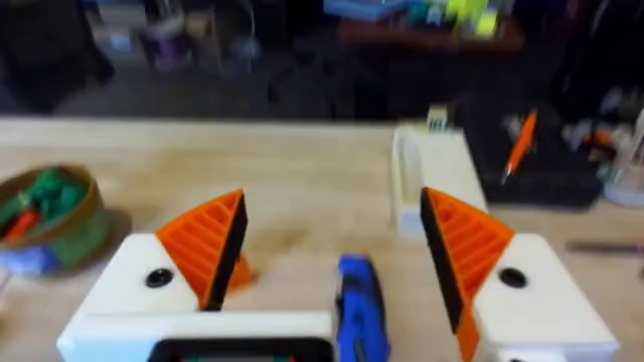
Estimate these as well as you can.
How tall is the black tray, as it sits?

Roughly 6.2 cm

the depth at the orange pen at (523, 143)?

Roughly 55.1 cm

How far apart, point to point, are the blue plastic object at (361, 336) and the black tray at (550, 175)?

Roughly 35.8 cm

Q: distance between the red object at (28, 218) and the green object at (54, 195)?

Roughly 3.9 cm

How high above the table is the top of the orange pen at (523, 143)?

Roughly 7.5 cm

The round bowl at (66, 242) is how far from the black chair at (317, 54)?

Roughly 192.3 cm

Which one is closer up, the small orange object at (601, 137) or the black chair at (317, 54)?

The small orange object

